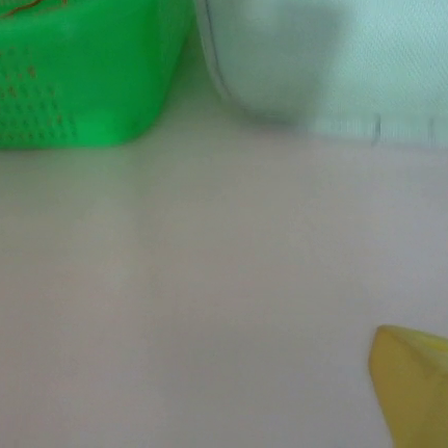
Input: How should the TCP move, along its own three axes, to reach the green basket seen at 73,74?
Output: 1.9 in to the left / 1.5 in up / 5.0 in forward
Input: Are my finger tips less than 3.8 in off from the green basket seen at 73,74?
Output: nope
